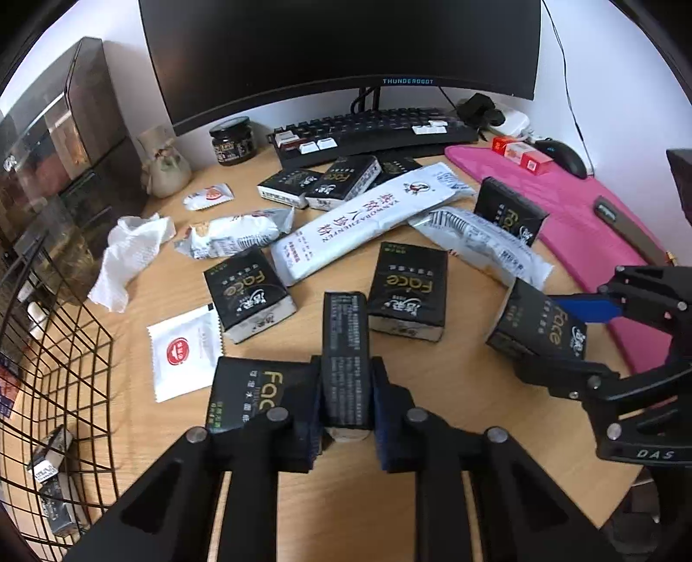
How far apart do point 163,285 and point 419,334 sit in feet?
0.72

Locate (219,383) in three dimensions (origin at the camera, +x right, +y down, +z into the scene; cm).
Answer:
(-6.7, 4.8, 12.7)

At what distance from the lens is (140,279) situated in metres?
0.21

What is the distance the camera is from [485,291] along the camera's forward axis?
173 mm

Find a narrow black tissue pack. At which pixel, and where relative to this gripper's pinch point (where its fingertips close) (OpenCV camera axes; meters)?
[346,359], offset (0.002, -0.009, -0.026)

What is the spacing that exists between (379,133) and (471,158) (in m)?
0.13

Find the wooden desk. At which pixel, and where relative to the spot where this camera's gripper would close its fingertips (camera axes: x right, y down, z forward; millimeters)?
[454, 389], offset (64, 19, 5)

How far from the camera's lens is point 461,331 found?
0.16m

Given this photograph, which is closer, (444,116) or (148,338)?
(148,338)

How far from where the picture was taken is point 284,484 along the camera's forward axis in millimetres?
110

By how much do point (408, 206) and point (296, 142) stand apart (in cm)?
20.8

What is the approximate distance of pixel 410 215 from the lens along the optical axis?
182 mm

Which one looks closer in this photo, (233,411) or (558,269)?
(233,411)

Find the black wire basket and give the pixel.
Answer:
[65, 389]

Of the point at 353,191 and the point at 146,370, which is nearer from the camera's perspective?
the point at 146,370

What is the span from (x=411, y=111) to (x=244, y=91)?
0.28m

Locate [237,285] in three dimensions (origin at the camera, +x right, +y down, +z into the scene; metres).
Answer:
(-0.070, -0.006, 0.167)

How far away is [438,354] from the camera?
5.87 inches

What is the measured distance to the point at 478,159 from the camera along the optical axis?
0.30 meters

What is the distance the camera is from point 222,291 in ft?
0.54
